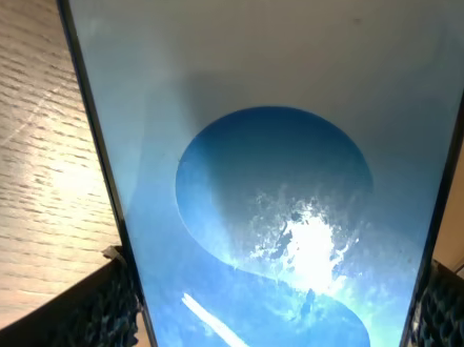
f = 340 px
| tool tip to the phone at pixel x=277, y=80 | 5.6 cm |
